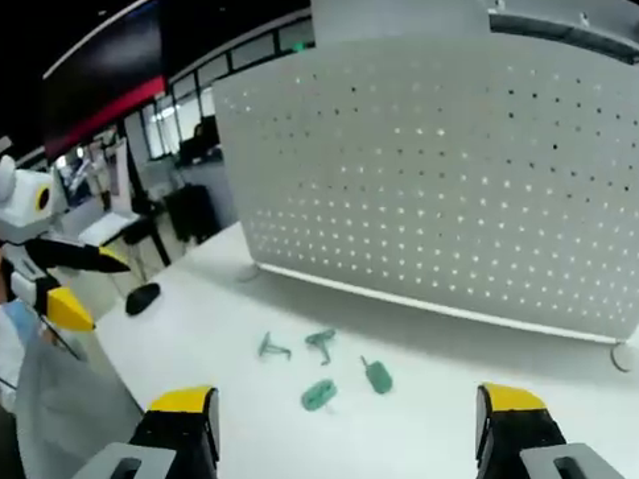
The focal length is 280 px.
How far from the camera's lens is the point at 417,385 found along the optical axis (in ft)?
0.906

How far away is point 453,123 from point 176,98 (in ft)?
20.077

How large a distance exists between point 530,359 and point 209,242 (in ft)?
2.480

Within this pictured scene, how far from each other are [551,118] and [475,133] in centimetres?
8.9

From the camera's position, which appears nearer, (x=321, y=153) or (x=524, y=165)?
(x=524, y=165)

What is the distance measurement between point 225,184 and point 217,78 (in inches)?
119.23

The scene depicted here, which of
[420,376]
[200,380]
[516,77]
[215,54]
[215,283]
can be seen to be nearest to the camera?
[516,77]

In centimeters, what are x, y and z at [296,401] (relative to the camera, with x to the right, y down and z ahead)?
(-3.1, 18.8, 28.6)

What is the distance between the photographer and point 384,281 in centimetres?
40.9

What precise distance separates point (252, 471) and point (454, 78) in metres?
0.458

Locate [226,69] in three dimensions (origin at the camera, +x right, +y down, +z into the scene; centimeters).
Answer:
(-164.9, -291.8, 396.4)

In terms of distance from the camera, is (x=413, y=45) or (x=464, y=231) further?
(x=464, y=231)

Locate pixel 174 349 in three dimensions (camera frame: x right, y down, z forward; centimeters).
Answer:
(-23.9, 17.1, 38.5)

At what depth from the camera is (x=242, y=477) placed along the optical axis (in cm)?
20.2

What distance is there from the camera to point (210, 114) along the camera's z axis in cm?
454.6

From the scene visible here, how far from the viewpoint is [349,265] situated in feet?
1.420

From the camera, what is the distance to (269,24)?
317.3 centimetres

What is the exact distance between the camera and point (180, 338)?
40.6 centimetres

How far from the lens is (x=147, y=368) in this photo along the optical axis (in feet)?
1.143

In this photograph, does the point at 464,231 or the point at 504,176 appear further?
the point at 464,231

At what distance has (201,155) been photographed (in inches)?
106.80

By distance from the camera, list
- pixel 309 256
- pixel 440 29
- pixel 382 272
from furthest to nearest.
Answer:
pixel 440 29
pixel 309 256
pixel 382 272

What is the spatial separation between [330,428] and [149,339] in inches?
13.95
